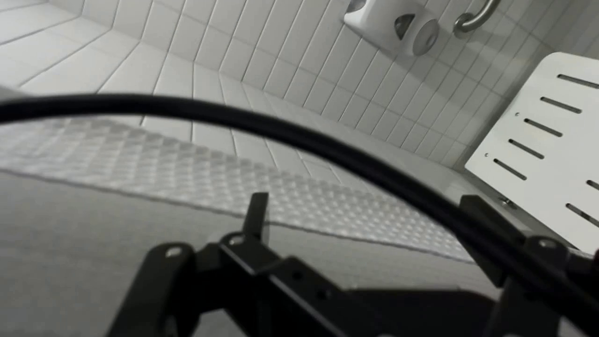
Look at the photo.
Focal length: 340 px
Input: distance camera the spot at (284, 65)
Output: 109.4 cm.
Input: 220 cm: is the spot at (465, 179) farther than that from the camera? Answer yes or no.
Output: No.
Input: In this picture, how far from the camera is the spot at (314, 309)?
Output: 7.8 cm.
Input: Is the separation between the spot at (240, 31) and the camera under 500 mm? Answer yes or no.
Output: No.
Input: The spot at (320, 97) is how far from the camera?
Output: 118.2 cm.
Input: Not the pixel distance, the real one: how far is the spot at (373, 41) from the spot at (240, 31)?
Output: 41.2 cm.
